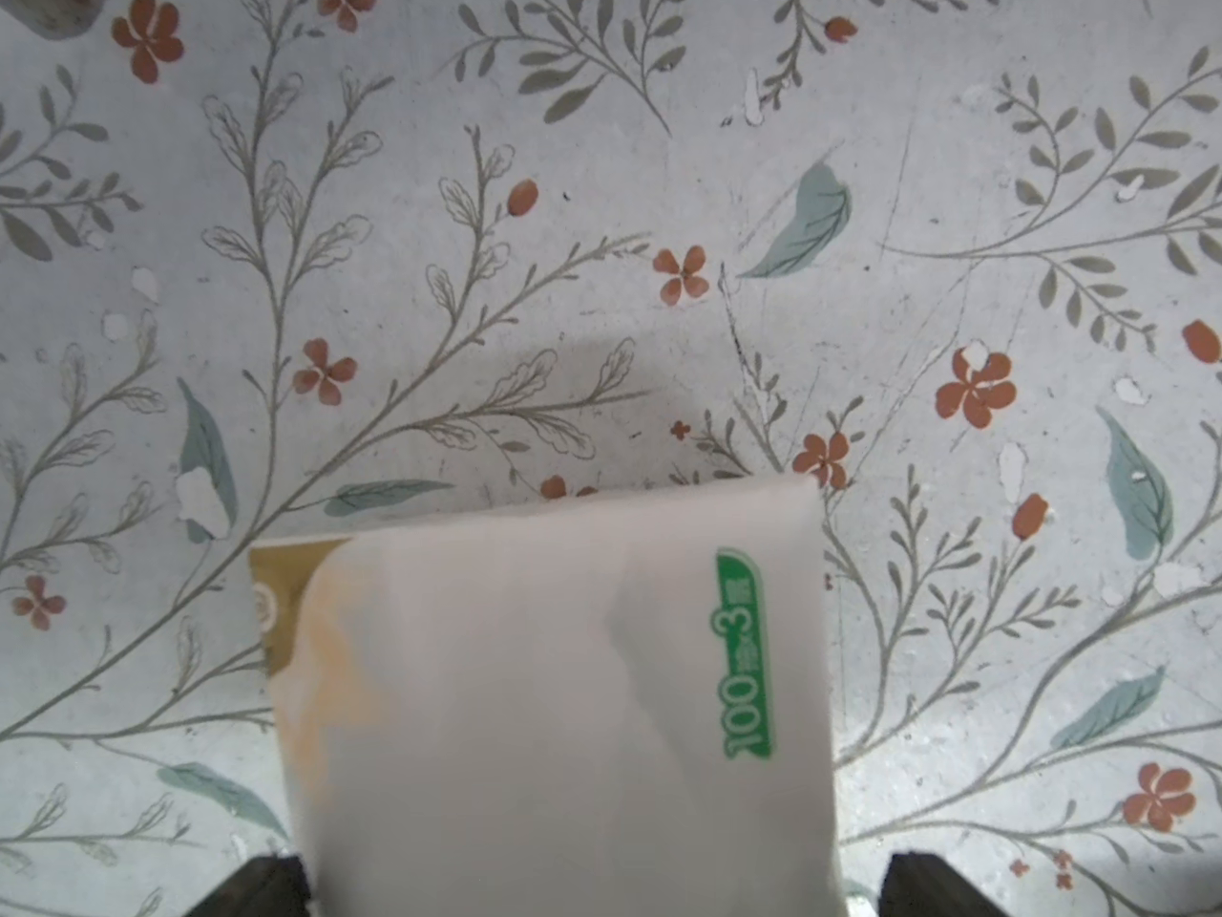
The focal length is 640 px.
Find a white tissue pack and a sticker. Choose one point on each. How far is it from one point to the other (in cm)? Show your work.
White tissue pack: pixel (550, 677), depth ≈ 9.0 cm
Sticker: pixel (741, 589), depth ≈ 8.9 cm
Difference across the image ≈ 2.9 cm
Depth difference = 9.0 - 8.9 = 0.1 cm
Total distance = √(difference across the image² + depth difference²) = √(2.9² + 0.1²) = 2.9 cm
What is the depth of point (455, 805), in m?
0.092
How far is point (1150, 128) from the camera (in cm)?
13.0
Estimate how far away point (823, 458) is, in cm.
13.9
